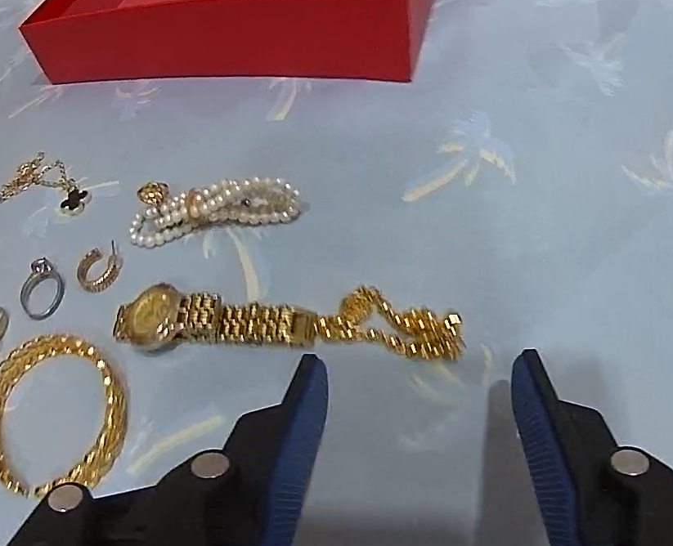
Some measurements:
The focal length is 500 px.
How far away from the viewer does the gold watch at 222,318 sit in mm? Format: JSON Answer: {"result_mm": 156}
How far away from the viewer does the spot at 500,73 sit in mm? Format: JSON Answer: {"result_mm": 218}
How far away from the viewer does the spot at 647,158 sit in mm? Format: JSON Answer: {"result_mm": 176}
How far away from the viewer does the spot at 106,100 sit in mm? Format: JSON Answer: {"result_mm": 253}
